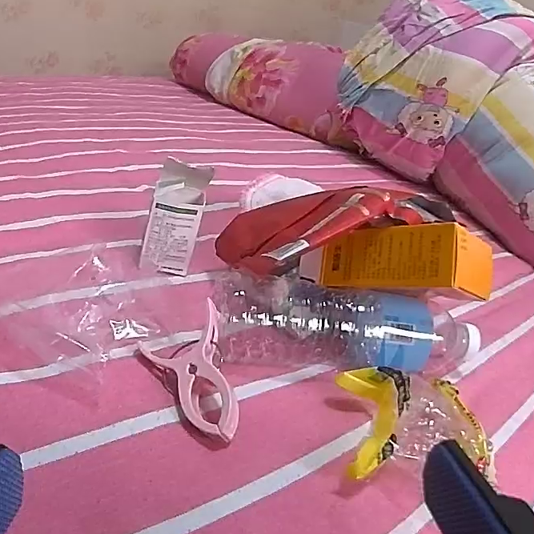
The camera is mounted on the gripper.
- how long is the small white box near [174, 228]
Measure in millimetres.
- Best guess, 93mm.
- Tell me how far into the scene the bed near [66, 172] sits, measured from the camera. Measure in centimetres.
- Depth: 58.0cm.
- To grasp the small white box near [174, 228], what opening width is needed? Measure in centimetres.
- About 4.3cm, judging by the image.
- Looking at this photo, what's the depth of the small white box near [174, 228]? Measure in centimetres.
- 39.8cm from the camera.
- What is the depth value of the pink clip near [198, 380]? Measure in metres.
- I'd say 0.291m.
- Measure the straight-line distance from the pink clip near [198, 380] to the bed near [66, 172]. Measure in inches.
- Somewhere around 15.8in.
